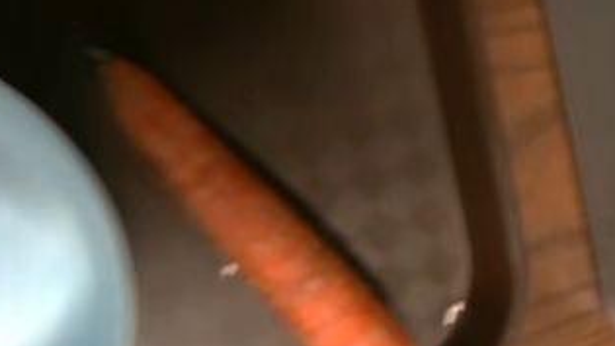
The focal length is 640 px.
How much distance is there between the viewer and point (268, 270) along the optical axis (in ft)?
0.585

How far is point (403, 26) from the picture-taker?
0.209 m

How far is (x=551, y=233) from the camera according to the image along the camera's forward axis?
0.738 feet

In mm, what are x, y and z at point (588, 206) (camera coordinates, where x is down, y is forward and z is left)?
(12, 222, -103)

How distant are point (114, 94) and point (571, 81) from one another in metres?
0.149

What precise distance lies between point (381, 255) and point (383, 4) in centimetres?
8.2

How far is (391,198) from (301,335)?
55mm

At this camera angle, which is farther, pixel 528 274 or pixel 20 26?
pixel 528 274

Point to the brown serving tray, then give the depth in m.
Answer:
[442,128], 0.212 m

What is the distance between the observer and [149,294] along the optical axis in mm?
195

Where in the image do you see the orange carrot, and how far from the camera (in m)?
(256, 257), 0.178 m

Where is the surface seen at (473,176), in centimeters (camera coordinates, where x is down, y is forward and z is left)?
(0.1, 21.1, -5.7)

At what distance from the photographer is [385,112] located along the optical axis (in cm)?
20.8

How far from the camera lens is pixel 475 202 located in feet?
0.698

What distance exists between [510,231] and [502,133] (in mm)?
34

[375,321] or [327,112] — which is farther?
[327,112]

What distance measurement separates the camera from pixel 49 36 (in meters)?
0.188

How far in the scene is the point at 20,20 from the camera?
186 millimetres
